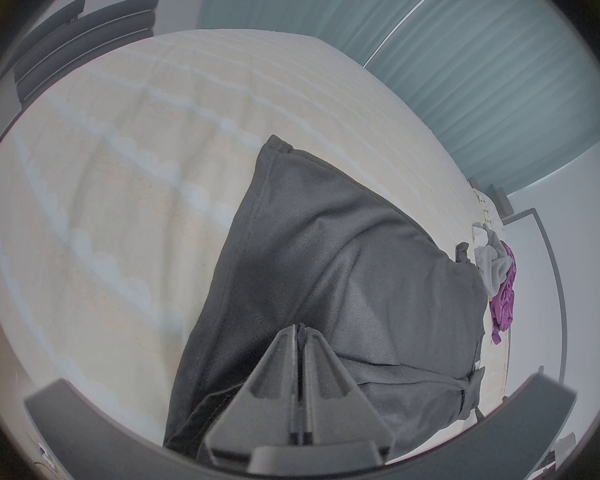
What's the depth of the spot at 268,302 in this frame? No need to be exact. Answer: 4 in
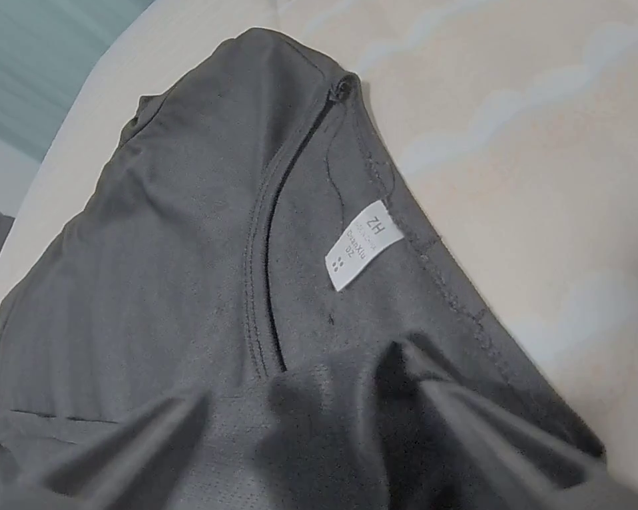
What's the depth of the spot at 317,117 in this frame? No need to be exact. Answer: 7 in
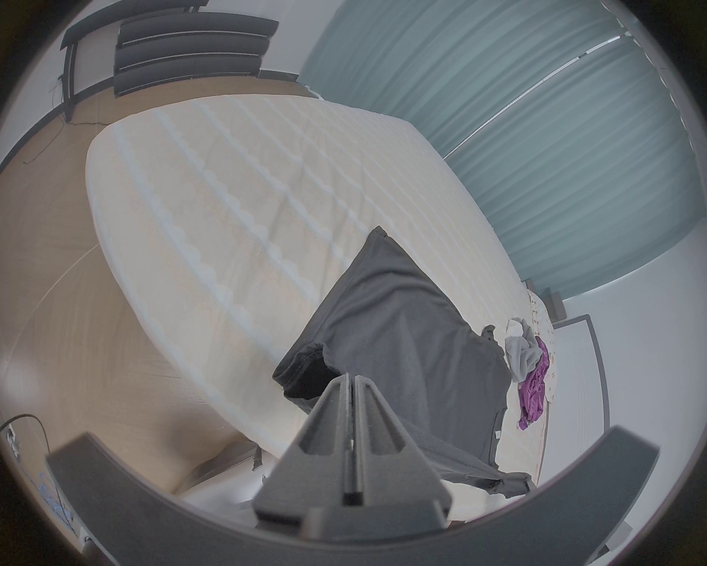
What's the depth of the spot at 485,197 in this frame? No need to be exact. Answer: 49 in
